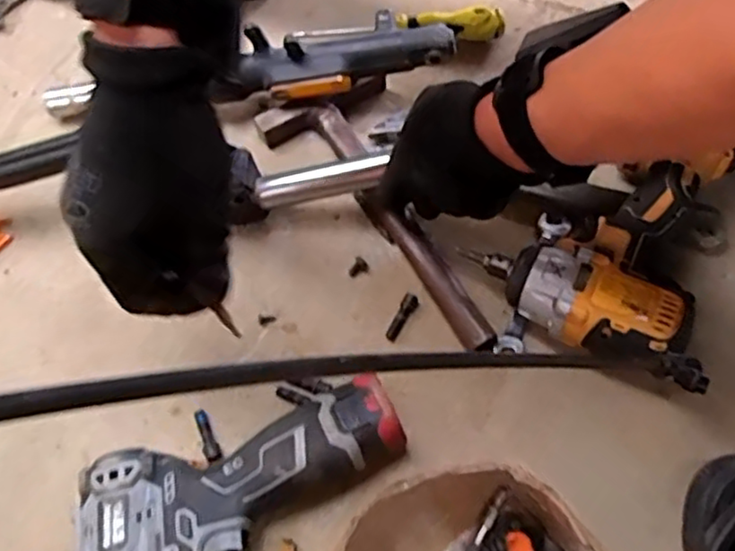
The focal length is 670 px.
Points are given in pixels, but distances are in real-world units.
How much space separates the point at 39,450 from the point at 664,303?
1.434 ft

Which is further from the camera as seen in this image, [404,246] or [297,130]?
[297,130]

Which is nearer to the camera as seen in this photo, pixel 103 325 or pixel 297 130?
pixel 103 325

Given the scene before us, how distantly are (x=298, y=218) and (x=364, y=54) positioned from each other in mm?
146

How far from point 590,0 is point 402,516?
526 millimetres

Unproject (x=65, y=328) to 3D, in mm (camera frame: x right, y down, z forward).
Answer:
(-230, 40, 540)

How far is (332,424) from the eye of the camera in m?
0.421

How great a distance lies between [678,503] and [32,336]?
18.96 inches

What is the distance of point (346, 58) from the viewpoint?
0.552 meters

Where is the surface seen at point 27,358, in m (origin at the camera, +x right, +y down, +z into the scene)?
(-0.252, 0.061, 0.530)

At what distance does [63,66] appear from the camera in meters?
0.663

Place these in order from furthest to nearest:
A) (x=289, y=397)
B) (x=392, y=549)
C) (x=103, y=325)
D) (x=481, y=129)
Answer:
(x=103, y=325) > (x=289, y=397) > (x=392, y=549) > (x=481, y=129)

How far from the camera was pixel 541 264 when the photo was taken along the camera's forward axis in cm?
45.0

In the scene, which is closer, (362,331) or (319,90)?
(362,331)

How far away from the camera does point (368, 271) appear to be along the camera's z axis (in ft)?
1.715

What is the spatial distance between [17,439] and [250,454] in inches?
7.13

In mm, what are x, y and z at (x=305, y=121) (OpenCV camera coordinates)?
(-53, -135, 589)

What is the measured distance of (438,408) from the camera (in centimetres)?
46.9

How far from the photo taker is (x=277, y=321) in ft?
1.681

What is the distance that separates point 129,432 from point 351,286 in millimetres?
185

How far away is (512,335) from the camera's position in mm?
484

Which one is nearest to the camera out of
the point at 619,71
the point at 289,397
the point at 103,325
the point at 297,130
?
the point at 619,71

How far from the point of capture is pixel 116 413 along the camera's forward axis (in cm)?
49.6
